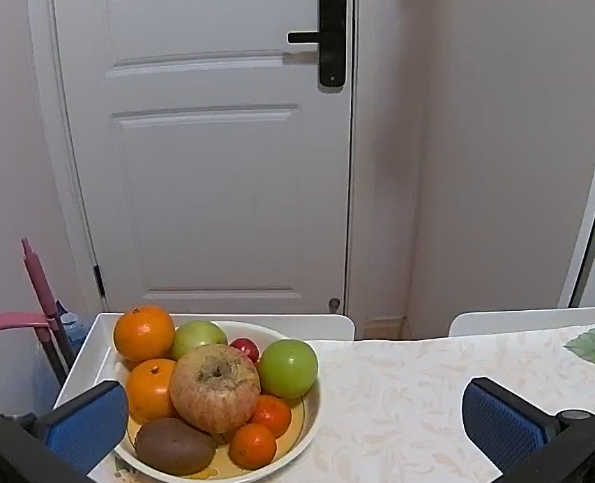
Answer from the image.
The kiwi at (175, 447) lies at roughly 38.4 centimeters from the camera.
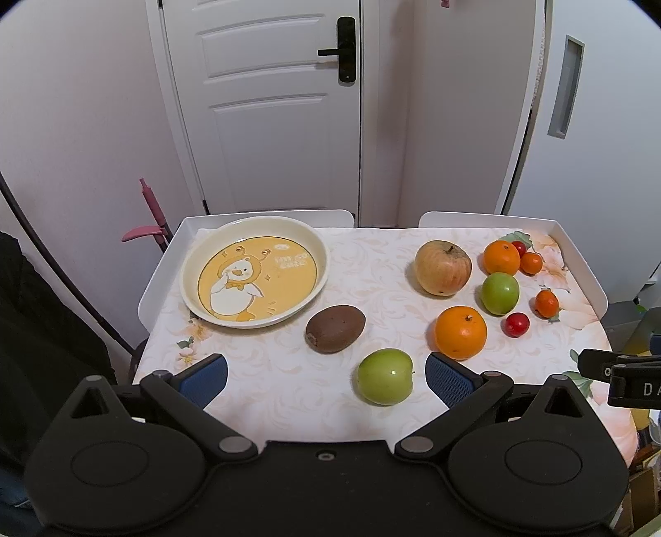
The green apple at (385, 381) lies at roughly 26.9 centimeters from the camera.
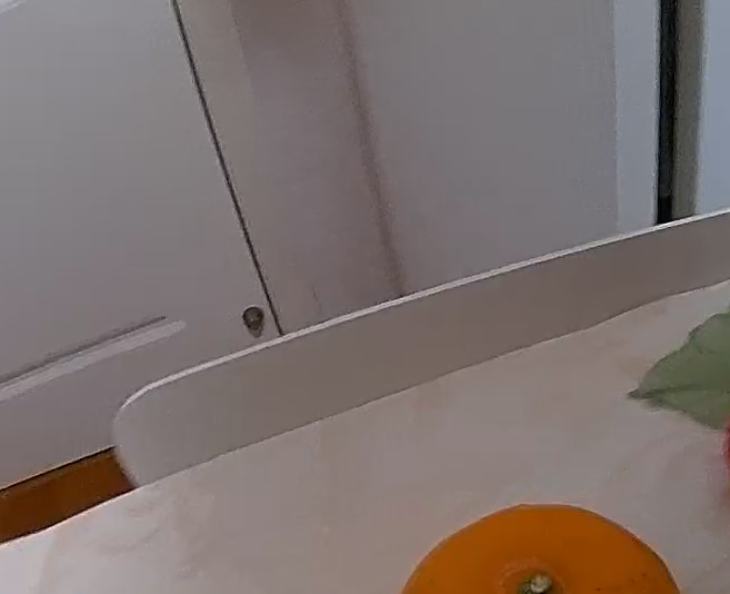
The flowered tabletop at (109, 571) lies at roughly 21.2 centimeters from the camera.
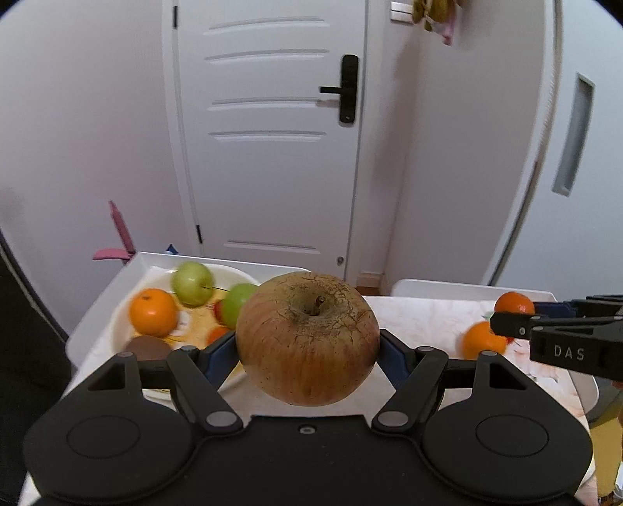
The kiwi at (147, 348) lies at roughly 26.0 centimeters from the camera.
